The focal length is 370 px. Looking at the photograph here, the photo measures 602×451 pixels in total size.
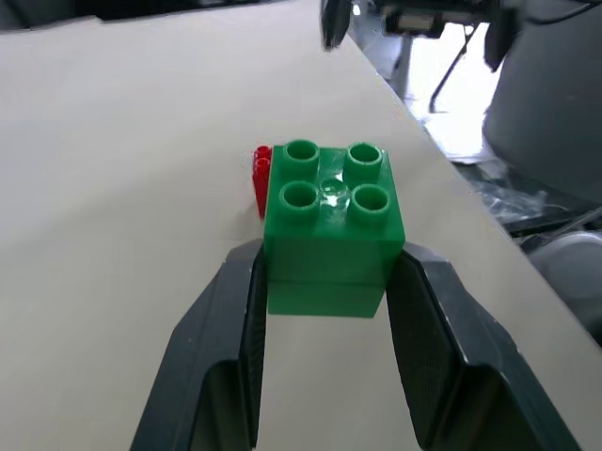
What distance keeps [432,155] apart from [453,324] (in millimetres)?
258

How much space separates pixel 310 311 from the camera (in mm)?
106

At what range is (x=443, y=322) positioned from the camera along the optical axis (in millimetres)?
65

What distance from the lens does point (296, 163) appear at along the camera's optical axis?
0.097m

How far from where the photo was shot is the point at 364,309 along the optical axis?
105 mm

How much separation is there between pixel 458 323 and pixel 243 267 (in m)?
0.043

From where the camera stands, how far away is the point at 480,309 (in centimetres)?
6.7

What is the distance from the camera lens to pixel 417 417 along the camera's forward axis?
0.073 meters

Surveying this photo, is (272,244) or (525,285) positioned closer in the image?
(272,244)

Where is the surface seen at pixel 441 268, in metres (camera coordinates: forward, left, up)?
(0.077, -0.029, -0.009)

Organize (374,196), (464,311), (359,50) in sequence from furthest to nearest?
(359,50) → (374,196) → (464,311)

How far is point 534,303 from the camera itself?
0.192 m

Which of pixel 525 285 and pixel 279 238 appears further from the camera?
pixel 525 285

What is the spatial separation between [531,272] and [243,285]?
0.640 feet

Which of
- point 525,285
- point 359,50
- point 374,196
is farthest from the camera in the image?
point 359,50

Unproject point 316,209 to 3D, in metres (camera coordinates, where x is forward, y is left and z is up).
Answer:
(0.086, -0.004, 0.004)

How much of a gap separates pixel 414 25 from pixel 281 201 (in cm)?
21.3

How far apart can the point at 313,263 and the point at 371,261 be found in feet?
0.045

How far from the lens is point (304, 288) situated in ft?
0.325

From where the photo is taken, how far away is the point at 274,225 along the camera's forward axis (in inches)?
3.42

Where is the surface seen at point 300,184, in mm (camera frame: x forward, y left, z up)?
(91, 0, 10)

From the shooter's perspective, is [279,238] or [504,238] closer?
[279,238]

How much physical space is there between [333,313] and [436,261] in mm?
38
